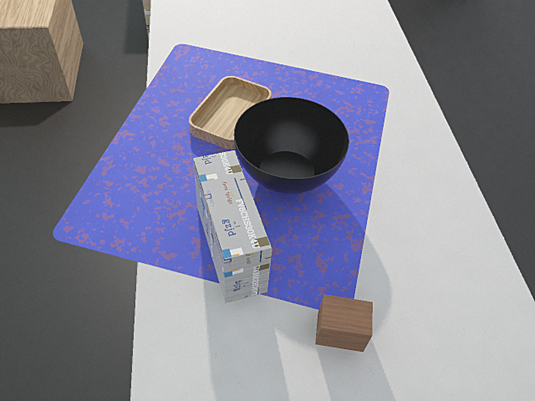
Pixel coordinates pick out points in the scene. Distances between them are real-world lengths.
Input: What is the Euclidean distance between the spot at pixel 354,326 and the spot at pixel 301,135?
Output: Roughly 33 cm
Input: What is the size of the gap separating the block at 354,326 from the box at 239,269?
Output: Roughly 7 cm
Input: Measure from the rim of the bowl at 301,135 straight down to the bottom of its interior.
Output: Roughly 8 cm
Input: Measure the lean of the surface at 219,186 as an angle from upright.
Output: Roughly 90°
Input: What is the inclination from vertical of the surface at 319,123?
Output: Roughly 20°
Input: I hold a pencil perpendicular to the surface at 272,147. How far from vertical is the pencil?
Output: Roughly 47°
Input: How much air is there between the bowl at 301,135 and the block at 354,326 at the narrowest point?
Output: Roughly 15 cm
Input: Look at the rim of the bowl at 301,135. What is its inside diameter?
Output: Roughly 16 cm
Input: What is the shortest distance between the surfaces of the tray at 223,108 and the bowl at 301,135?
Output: Roughly 3 cm
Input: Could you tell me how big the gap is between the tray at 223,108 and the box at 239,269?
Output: Roughly 10 cm
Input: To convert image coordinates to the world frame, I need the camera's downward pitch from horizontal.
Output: Roughly 52°
